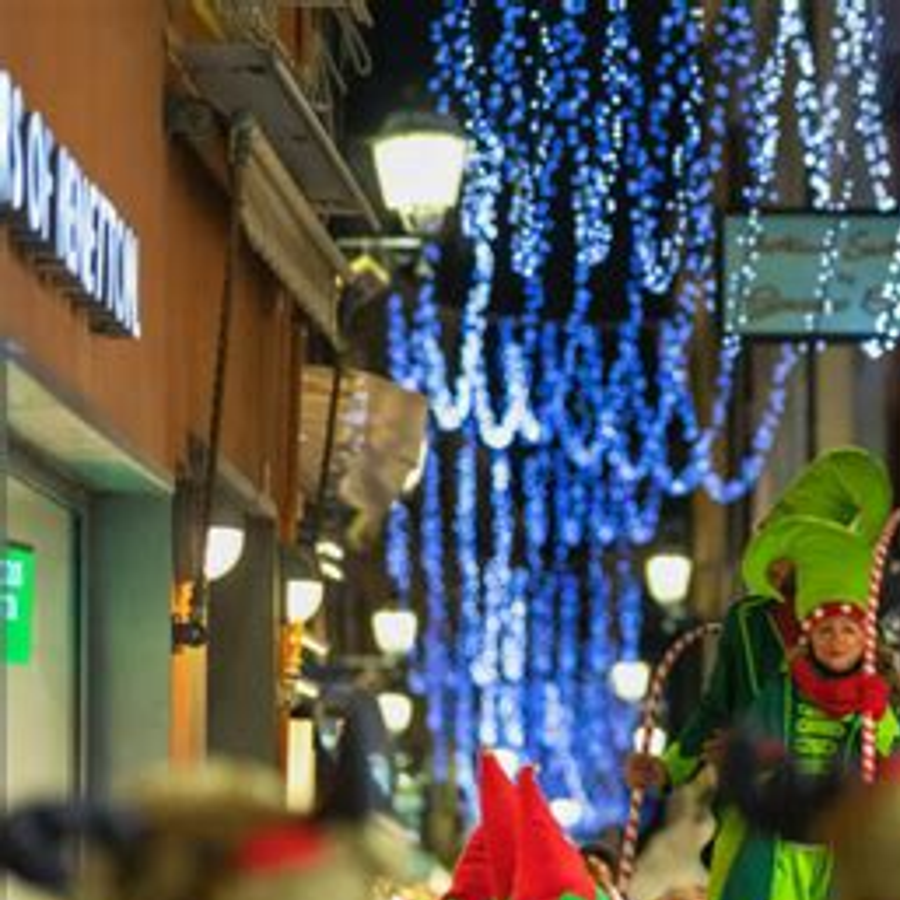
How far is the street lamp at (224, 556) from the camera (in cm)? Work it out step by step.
Edges: (225, 522), (221, 580)
Physical size: about 25.8 cm
Size in pixels = sqrt((225 - 221)^2 + (580 - 522)^2) = 58 px
Focal length: about 4100 px
Depth = focal length * physical size / size in pixels = 4100 * 25.8 / 58 = 1823.8 cm
